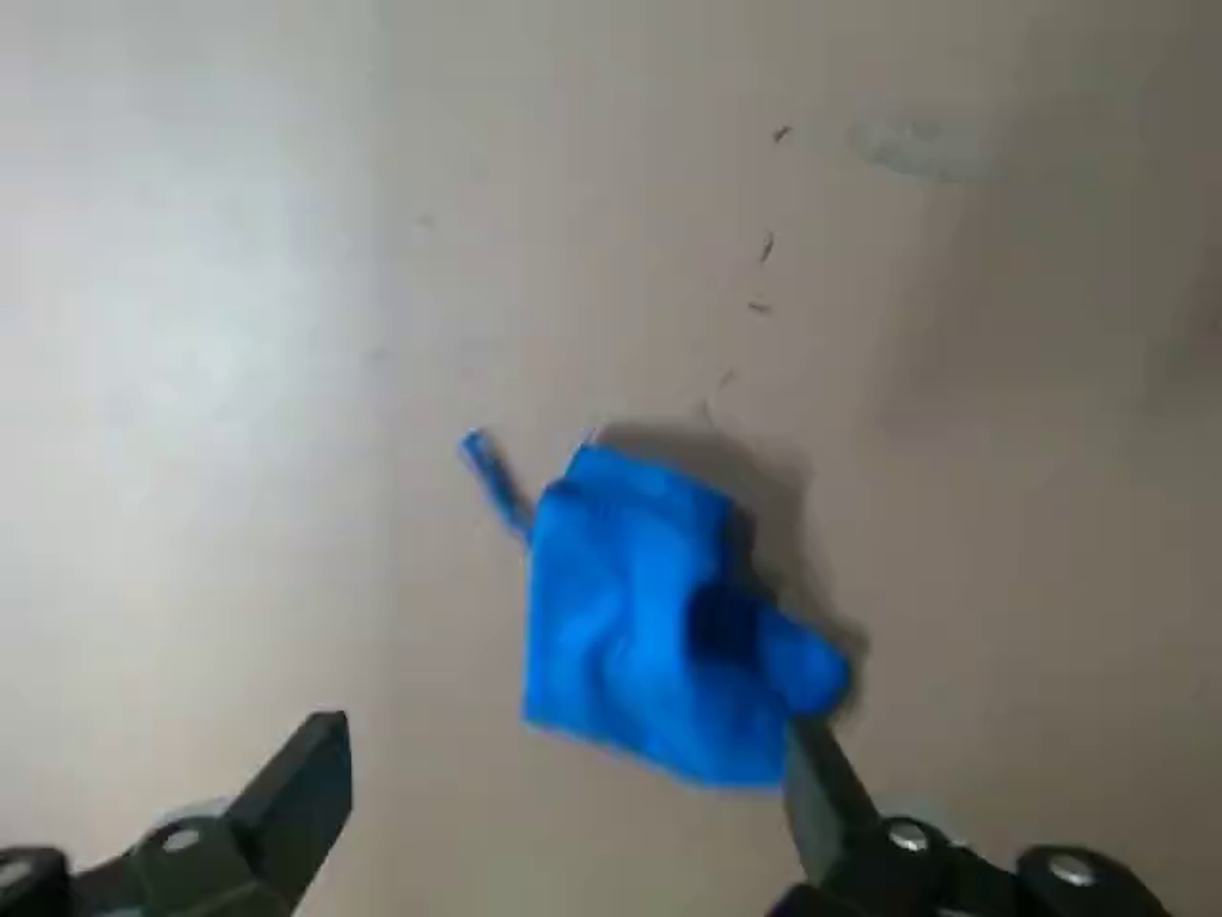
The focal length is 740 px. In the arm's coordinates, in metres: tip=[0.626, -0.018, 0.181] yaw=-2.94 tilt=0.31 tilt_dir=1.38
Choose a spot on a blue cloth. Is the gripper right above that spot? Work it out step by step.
Blue cloth: pixel (659, 660)
Going straight down, the gripper lands at: (642, 431)
Offset right in the picture ≈ 0.012 m
Offset up in the picture ≈ -0.069 m
Picture right, in the arm's axes = (cos(yaw), sin(yaw)) = (cos(-2.94), sin(-2.94)) = (-0.980, -0.200)
Picture up, in the arm's axes = (-sin(yaw), cos(yaw)) = (0.200, -0.980)
Move = offset right × picture right + offset up × picture up = 0.012 × (-0.980, -0.200) + (-0.069) × (0.200, -0.980) = (-0.026, 0.065) m
Target = tip + move = (0.626, -0.018) + (-0.026, 0.065) = (0.600, 0.047) m
Distance to move = √((-0.026)² + 0.065²) = 0.070 m
Lined up (within 0.02 m)? 0.070 ≥ 0.02, so no
